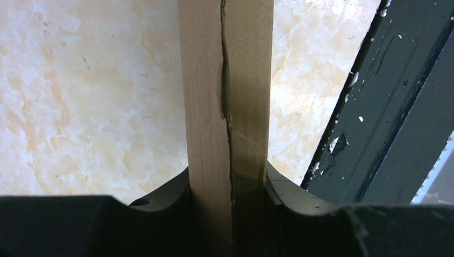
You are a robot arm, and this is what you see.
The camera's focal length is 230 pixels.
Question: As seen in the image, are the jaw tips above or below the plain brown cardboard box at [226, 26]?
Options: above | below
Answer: below

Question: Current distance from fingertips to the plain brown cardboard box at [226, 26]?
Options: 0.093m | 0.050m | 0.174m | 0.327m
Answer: 0.093m

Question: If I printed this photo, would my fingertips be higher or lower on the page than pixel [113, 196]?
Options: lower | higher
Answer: higher

